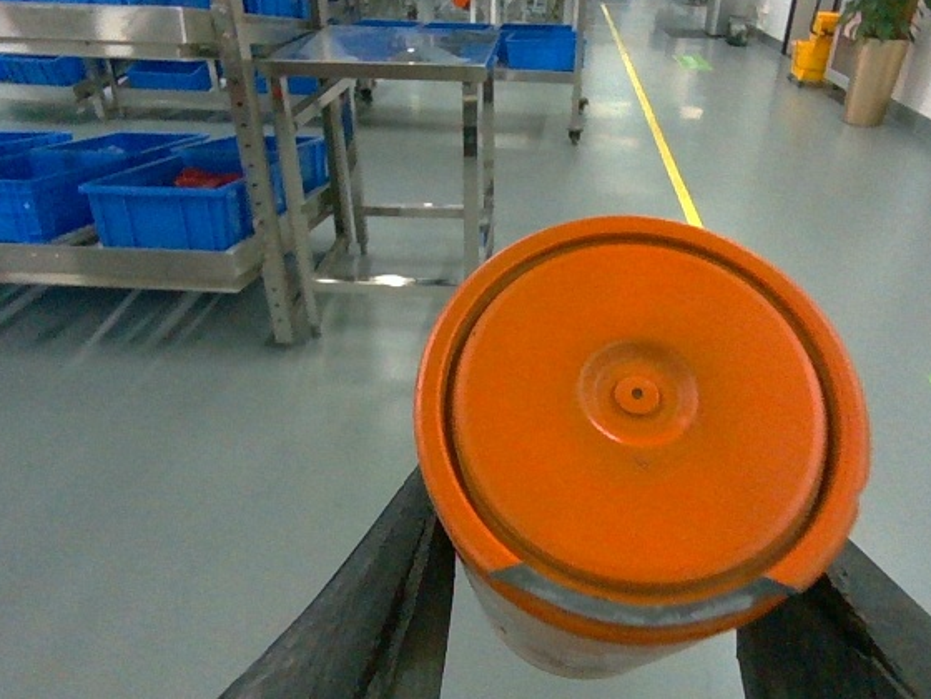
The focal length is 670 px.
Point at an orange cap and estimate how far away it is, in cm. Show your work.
Pixel: (642, 433)
Edges: (416, 412), (865, 412)
Span in the image = 865 - 416 = 449 px
Real span ≈ 4.5 cm
Depth = focal length * real span / span in the image = 670 * 4.5 / 449 = 6.7 cm
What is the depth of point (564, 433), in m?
0.064
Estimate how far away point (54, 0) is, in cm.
133.5
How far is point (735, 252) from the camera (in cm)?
7.1
